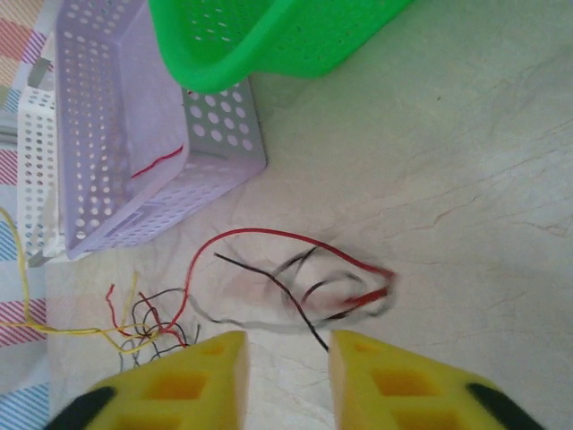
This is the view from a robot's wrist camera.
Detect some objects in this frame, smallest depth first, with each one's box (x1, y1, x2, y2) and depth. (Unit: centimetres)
- green plastic basket: [149, 0, 411, 92], 22.5 cm
- purple plastic basket: [56, 0, 266, 259], 44.6 cm
- white plastic basket: [18, 87, 66, 261], 56.1 cm

